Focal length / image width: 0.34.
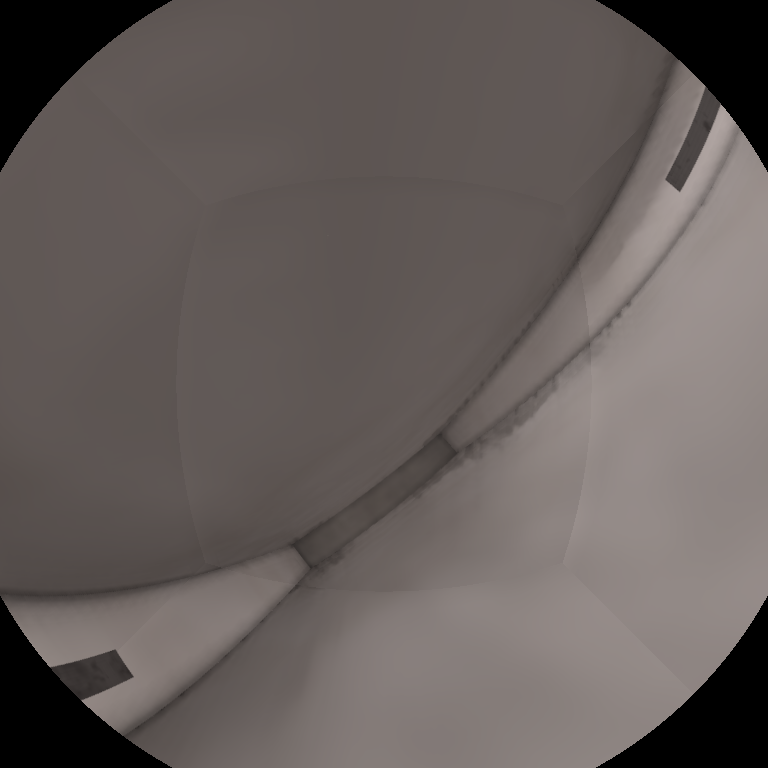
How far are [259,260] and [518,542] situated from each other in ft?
0.860

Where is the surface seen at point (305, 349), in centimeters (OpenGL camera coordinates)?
(-4.4, 1.9, -14.3)

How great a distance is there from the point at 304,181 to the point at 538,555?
247 mm

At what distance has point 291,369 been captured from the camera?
14.7 centimetres

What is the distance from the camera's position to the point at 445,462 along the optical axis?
179.5 cm

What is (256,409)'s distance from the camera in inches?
5.96

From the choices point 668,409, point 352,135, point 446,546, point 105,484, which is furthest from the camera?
point 446,546

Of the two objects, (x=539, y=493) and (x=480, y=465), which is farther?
(x=480, y=465)

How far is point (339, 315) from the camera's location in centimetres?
14.0

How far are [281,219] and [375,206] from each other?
0.139 feet

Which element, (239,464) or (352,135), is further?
(239,464)

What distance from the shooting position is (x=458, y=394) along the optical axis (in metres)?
0.811

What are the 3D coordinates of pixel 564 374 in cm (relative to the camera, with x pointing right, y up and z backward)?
(56.9, 3.0, -69.9)

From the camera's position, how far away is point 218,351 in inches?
3.89

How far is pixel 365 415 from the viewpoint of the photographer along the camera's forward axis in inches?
12.33

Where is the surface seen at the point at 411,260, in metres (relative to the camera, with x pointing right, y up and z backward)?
(0.016, 0.072, -0.143)

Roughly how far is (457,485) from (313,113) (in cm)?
76.3

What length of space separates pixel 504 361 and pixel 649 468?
1026 millimetres

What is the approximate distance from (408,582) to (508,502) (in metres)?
0.163

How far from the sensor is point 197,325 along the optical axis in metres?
0.082

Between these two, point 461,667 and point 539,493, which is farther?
point 539,493

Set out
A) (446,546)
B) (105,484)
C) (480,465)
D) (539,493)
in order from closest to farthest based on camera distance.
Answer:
1. (105,484)
2. (539,493)
3. (446,546)
4. (480,465)

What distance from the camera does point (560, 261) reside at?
429 mm
